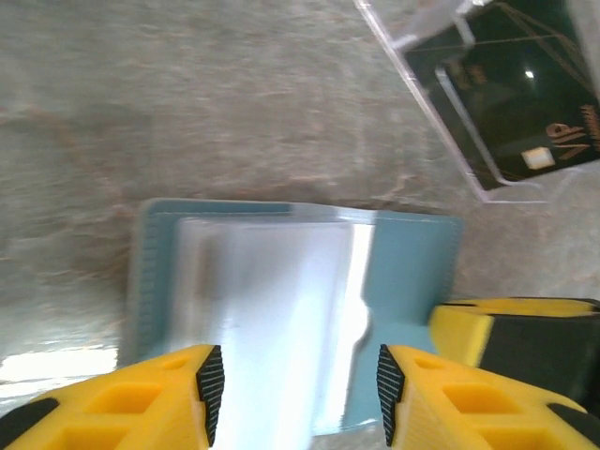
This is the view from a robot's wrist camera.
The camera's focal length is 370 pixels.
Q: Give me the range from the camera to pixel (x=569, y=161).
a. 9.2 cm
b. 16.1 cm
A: b
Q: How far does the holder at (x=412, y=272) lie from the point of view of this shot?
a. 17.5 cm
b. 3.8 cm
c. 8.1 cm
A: a
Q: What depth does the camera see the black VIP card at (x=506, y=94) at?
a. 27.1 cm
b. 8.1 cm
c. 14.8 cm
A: c
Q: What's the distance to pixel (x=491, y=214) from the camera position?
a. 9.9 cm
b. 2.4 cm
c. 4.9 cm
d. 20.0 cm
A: d
